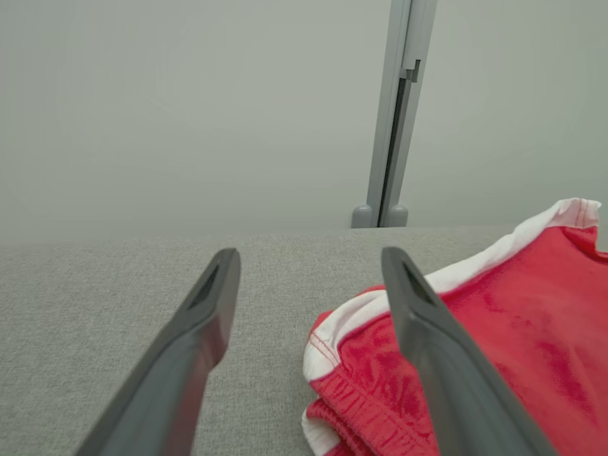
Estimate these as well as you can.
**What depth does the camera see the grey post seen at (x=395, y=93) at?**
60.6 centimeters.

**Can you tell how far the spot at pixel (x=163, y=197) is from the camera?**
66.0 centimeters.

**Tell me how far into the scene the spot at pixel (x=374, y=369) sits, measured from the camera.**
16.2 centimeters.

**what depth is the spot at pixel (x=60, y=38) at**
52.2 centimeters.

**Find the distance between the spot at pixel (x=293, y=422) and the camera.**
17.6 centimeters.

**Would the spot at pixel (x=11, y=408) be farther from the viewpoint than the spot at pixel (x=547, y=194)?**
No.

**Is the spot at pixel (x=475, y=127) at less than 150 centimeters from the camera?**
Yes.

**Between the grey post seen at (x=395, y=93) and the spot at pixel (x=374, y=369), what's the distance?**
54.8 centimeters.

